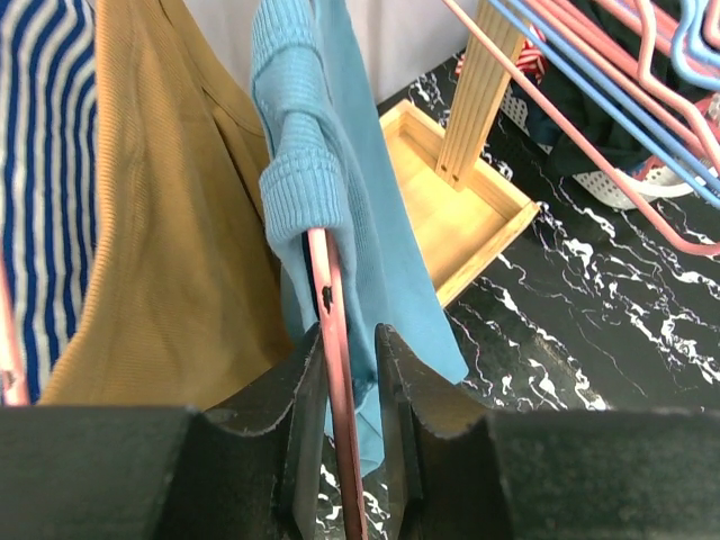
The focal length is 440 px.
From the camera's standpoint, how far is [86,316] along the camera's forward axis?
13.2cm

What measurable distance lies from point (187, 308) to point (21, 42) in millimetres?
143

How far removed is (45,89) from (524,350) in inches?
20.06

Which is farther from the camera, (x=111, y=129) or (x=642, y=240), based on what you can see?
(x=642, y=240)

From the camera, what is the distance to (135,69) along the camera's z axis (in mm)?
179

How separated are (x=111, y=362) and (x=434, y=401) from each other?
0.115 metres

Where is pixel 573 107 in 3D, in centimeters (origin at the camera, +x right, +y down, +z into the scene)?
(23.8, -18.7, 48.9)

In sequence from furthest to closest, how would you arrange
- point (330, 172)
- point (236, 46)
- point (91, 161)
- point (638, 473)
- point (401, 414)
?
point (236, 46) → point (91, 161) → point (330, 172) → point (401, 414) → point (638, 473)

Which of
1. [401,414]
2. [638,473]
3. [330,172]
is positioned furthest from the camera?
[330,172]

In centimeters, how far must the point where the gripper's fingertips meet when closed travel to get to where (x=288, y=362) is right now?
4.8

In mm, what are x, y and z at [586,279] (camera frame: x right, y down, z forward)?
(290, 7, 561)

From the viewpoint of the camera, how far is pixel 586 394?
51.3 centimetres

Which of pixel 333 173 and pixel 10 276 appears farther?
pixel 10 276

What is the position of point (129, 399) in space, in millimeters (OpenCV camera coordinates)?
(-81, 44, 152)

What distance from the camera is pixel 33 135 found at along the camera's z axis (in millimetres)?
195

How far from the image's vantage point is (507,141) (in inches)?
24.96

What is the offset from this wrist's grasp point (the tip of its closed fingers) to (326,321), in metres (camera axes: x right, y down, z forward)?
(-0.008, -0.006, -0.022)

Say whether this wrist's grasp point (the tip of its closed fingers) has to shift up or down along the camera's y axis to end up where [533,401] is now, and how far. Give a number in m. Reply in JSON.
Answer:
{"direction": "down", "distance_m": 0.129}

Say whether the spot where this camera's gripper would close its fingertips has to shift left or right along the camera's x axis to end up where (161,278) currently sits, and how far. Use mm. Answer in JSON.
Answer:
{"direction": "left", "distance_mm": 83}

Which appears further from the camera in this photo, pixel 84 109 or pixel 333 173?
pixel 84 109

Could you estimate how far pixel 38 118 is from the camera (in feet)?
0.654

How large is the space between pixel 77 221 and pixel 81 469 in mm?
216

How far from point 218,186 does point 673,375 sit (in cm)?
55.1

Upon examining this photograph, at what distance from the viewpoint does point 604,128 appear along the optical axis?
488mm

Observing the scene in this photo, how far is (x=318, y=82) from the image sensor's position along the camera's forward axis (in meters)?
0.138

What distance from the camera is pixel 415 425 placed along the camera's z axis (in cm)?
6.6

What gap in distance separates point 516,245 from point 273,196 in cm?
51.0
